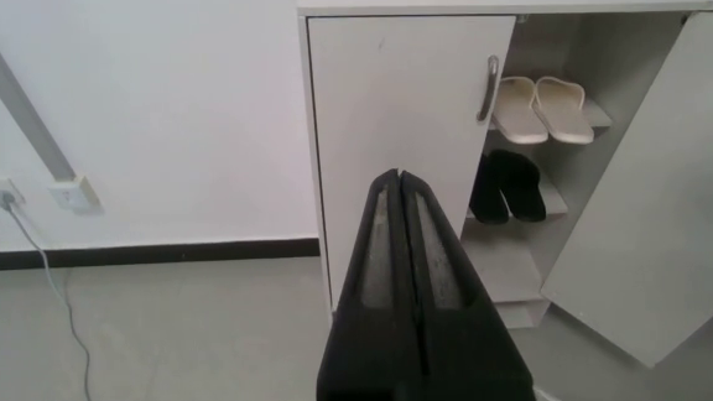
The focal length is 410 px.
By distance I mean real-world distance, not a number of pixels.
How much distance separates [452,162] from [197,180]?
61.3 centimetres

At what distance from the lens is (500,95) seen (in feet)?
2.157

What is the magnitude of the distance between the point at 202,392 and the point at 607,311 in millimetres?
868

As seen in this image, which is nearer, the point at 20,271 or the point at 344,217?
the point at 344,217

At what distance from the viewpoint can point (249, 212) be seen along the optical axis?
1.032m

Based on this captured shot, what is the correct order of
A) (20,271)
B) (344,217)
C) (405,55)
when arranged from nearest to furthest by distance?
(405,55) → (344,217) → (20,271)

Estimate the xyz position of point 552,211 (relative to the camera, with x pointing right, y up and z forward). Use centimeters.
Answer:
(39.3, -2.1, 80.6)

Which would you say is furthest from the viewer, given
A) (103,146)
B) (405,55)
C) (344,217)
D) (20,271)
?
(20,271)

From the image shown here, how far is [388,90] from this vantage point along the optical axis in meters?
0.512

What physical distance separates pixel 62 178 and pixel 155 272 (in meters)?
0.331

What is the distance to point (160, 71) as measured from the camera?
2.513ft

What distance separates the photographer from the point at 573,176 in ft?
2.545

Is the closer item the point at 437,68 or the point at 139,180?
the point at 437,68

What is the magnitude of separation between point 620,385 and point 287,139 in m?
0.952

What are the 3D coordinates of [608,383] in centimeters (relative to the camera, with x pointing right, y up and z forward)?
(59.1, -42.8, 93.4)

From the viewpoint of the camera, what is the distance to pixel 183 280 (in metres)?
1.090

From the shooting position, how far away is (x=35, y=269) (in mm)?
1114

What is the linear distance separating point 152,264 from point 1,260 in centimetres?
37.8

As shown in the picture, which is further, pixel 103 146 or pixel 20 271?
pixel 20 271

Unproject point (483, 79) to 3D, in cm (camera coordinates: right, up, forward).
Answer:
(16.1, 15.4, 51.5)

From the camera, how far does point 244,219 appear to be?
3.439 feet

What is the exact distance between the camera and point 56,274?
3.623 ft

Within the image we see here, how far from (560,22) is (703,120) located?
1.044 ft
